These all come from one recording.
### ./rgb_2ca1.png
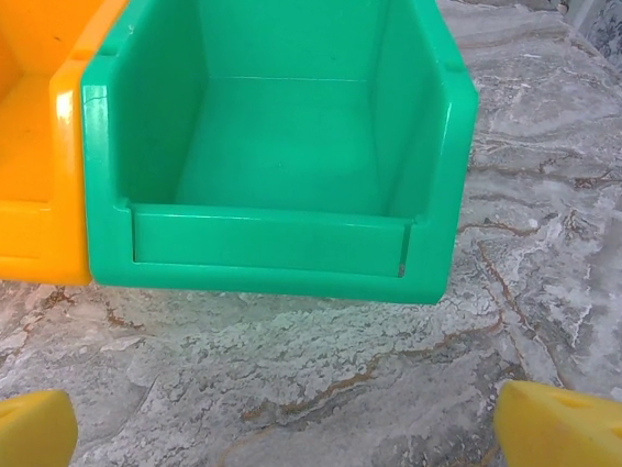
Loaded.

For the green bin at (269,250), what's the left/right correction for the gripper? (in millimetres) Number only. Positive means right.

-4

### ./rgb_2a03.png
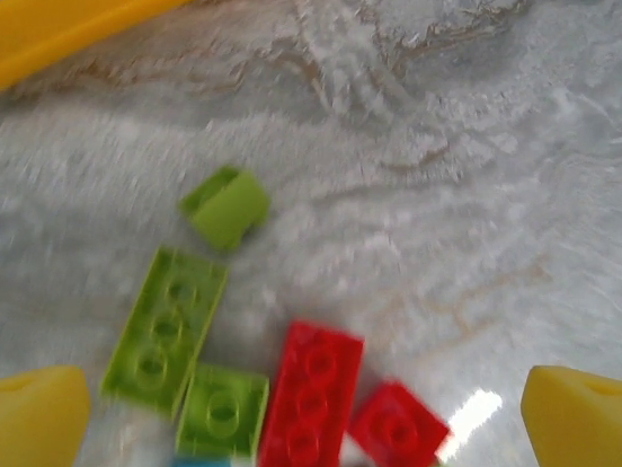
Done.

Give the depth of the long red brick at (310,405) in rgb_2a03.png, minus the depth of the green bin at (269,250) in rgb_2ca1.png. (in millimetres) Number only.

40

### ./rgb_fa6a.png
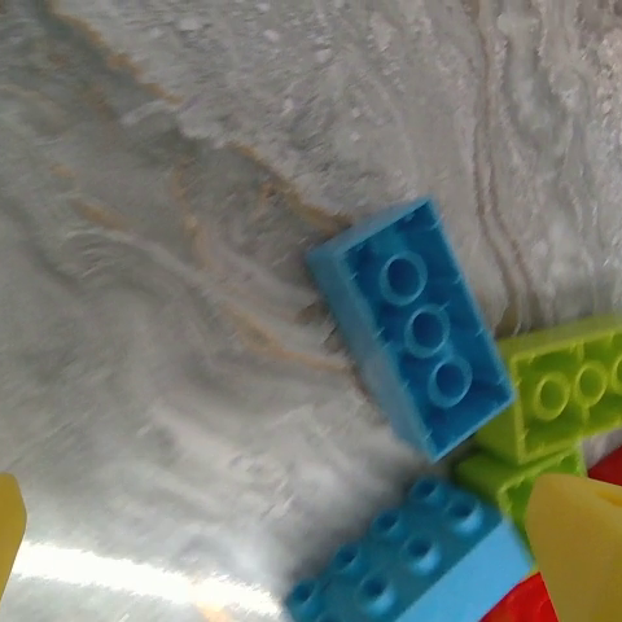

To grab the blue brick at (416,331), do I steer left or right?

right

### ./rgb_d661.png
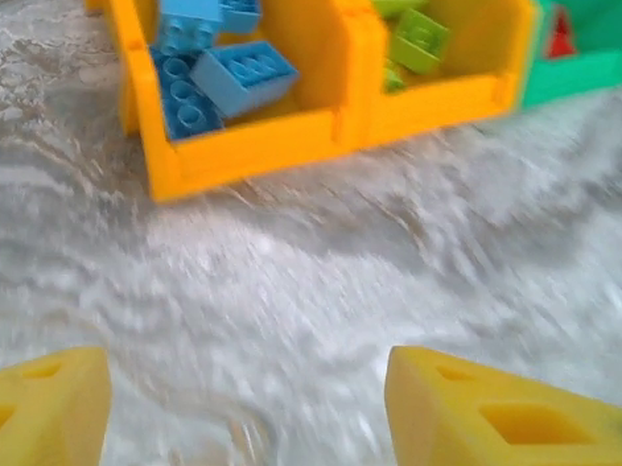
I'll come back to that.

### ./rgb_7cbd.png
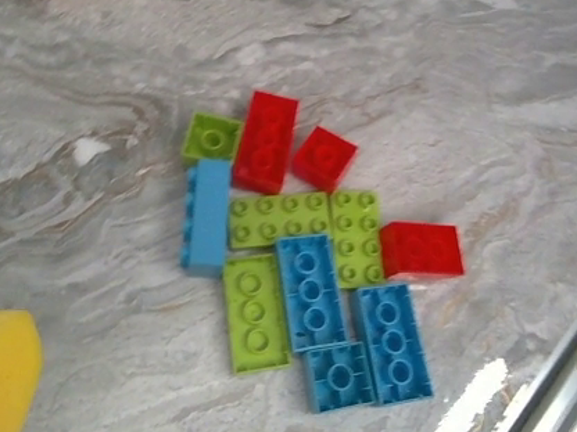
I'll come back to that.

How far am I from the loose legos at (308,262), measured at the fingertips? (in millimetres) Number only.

233

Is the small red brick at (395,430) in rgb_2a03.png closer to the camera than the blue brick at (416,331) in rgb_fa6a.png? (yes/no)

no

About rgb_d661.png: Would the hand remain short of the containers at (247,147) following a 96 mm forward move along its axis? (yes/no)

yes

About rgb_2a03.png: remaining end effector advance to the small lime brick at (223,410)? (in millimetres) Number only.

60

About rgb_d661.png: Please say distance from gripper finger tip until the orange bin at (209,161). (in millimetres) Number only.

172

